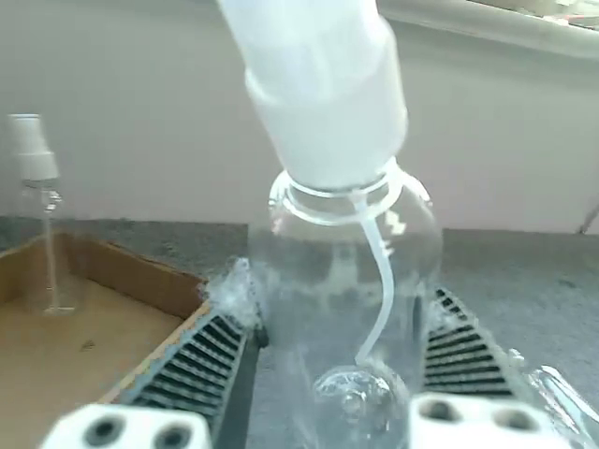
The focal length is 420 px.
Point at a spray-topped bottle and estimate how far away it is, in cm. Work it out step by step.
Pixel: (49, 284)
Edge pixels: (31, 114), (52, 314)
Size in pixels = sqrt((52 - 31)^2 + (314 - 114)^2) = 201 px
Real size: about 14.5 cm
Distance = focal length * real size / size in pixels = 420 * 14.5 / 201 = 30.3 cm
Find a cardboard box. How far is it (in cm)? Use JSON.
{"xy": [63, 364], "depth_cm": 27.1}
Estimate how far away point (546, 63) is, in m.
0.500
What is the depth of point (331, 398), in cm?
12.0
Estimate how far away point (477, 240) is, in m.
0.538
